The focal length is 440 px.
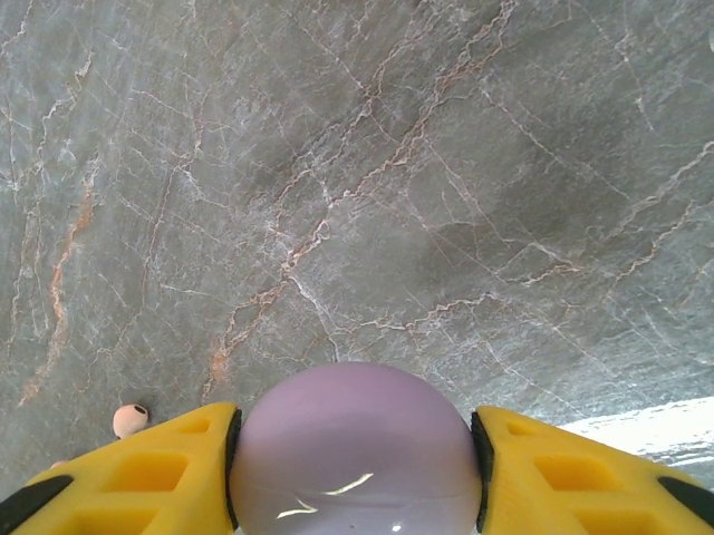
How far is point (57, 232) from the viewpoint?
0.727 feet

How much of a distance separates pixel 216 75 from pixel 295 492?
0.473ft

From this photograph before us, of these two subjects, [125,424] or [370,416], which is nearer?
[370,416]

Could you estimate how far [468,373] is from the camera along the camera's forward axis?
0.477ft

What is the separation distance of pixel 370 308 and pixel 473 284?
38mm

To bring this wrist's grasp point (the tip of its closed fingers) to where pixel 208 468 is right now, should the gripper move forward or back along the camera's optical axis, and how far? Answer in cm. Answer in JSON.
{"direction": "back", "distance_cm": 2.8}

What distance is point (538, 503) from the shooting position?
58mm

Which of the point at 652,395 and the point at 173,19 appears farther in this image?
the point at 173,19

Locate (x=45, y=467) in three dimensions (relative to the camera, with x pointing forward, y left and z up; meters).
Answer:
(0.285, 0.209, -0.135)

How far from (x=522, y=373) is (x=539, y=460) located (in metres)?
0.074

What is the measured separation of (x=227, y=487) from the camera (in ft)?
0.245

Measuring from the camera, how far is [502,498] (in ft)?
0.233

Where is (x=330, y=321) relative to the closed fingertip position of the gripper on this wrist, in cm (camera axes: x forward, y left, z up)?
(7.0, 1.2, 1.4)

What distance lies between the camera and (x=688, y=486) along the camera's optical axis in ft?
0.197

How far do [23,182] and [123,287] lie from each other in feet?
0.267

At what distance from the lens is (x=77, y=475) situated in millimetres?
63

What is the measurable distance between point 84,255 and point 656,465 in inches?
9.46

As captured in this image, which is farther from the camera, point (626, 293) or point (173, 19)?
point (173, 19)

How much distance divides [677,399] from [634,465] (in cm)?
7.3

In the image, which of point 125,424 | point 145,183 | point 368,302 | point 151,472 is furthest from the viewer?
point 125,424

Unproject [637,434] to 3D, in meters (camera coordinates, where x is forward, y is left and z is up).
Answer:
(0.127, -0.081, -0.050)

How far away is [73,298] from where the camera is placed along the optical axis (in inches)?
9.01

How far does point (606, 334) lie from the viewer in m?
0.125

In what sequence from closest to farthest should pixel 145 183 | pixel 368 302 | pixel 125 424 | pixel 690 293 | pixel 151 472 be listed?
pixel 151 472 → pixel 690 293 → pixel 368 302 → pixel 145 183 → pixel 125 424

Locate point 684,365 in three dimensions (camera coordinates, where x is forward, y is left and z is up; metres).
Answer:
(0.118, -0.088, -0.028)

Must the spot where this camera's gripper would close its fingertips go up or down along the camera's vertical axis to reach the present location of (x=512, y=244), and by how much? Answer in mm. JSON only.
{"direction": "up", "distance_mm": 41}

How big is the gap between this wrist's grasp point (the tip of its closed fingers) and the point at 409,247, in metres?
0.066
